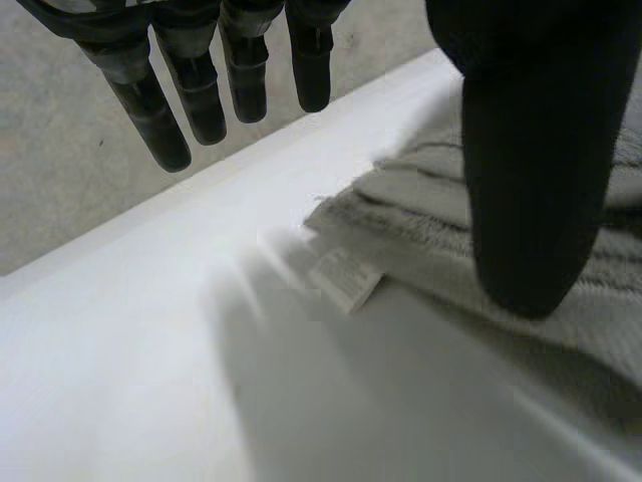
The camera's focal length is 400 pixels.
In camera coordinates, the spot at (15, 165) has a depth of 53 cm.
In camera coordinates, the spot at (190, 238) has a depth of 35 cm.
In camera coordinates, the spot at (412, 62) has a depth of 68 cm.
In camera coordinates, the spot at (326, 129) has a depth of 51 cm.
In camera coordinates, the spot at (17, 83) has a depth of 50 cm.
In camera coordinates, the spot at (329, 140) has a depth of 45 cm.
